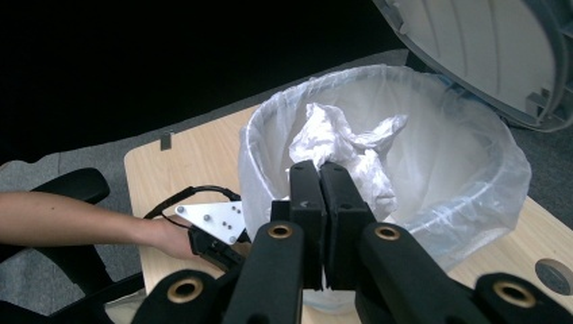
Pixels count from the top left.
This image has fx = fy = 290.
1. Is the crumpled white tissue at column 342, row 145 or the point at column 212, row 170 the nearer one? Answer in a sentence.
Between the crumpled white tissue at column 342, row 145 and the point at column 212, row 170, the lens is nearest to the crumpled white tissue at column 342, row 145.
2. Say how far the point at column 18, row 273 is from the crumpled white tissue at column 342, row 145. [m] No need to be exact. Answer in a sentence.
A string stretched from the point at column 18, row 273 to the crumpled white tissue at column 342, row 145 would measure 1.54 m.
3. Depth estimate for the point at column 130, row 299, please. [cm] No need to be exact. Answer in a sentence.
The point at column 130, row 299 appears at a camera distance of 50 cm.
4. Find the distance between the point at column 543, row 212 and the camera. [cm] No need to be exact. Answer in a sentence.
The depth of the point at column 543, row 212 is 46 cm.
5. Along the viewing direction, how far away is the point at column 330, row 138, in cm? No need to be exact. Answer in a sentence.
The z-distance from the camera to the point at column 330, row 138 is 13 cm.
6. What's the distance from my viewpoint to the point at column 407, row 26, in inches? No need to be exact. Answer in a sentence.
Looking through the camera, the point at column 407, row 26 is about 12 in away.
